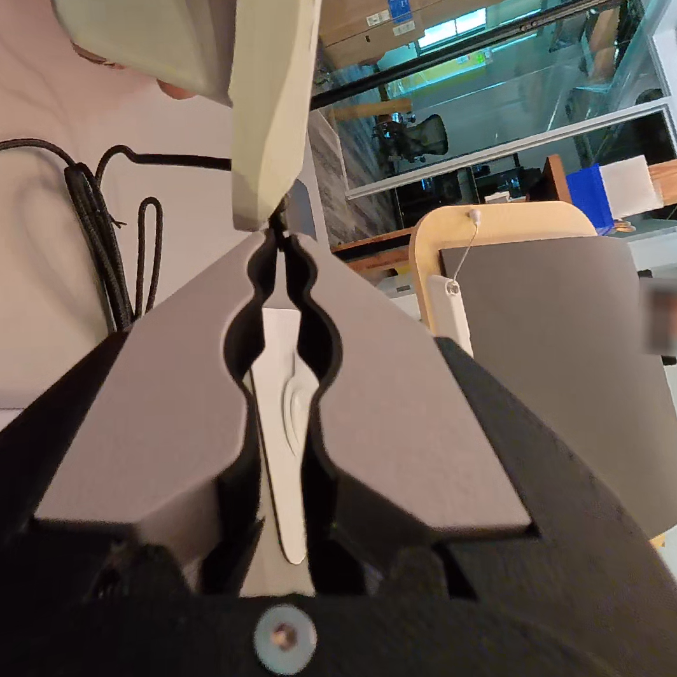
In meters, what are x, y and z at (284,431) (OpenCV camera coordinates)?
(-0.054, 0.083, 0.487)

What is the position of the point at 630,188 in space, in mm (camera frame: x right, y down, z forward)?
(896, -480, 1670)

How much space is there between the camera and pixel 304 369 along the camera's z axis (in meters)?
0.559

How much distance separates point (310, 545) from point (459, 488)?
0.453 metres

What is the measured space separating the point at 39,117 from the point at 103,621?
0.935 feet

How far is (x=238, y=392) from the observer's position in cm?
8.3

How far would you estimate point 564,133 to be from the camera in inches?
154.52

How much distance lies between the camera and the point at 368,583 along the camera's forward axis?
83 millimetres

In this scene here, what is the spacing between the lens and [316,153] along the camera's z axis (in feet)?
12.043

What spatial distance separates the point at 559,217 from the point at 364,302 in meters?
0.492

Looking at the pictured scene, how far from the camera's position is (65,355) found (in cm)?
24.7

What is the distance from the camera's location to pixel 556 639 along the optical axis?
5.6 centimetres

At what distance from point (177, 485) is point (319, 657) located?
0.090 feet

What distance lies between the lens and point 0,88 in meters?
0.228

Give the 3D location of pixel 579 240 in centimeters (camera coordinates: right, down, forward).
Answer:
(23.7, -10.3, 53.7)

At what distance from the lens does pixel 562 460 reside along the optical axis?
7.9 centimetres
